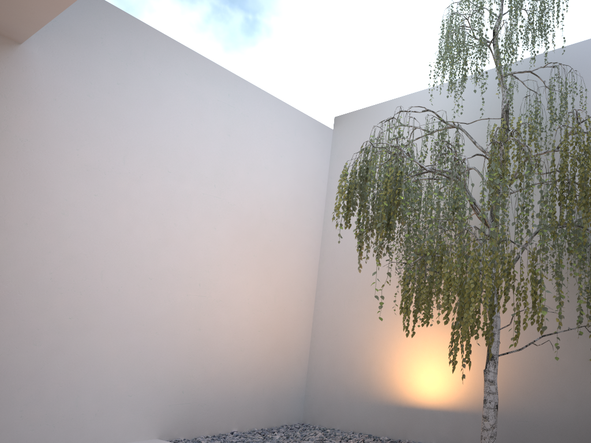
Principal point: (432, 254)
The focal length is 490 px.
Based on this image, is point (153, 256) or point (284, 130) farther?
point (284, 130)

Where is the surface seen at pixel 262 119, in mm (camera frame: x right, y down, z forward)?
(-1685, -1326, 4758)

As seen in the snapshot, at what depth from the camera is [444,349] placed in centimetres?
422

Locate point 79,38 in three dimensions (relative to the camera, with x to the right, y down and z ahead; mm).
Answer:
(-2536, -1535, 3448)

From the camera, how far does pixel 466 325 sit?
2.42 meters

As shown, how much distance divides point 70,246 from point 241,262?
4.44ft

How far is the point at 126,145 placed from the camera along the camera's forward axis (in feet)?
12.1

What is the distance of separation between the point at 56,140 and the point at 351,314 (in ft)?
8.99

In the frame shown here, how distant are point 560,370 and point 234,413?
284 centimetres

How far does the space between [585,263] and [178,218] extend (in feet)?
10.6

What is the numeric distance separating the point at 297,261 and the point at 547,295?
2615 mm

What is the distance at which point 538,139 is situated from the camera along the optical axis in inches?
163

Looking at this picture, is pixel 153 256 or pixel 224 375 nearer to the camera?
pixel 153 256

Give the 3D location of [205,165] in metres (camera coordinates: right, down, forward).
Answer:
(-1.98, -0.77, 4.22)

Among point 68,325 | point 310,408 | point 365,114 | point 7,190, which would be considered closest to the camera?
point 7,190

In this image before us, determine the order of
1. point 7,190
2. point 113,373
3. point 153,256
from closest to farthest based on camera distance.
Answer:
point 7,190 → point 113,373 → point 153,256

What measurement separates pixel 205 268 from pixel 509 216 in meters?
2.63

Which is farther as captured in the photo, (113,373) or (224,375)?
(224,375)

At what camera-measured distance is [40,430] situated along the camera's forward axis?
313 centimetres

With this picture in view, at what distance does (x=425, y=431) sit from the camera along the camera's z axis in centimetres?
416

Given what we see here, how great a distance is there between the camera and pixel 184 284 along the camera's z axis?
3.99 meters

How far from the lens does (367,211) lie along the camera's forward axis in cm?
314

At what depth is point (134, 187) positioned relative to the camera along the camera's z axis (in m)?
3.71
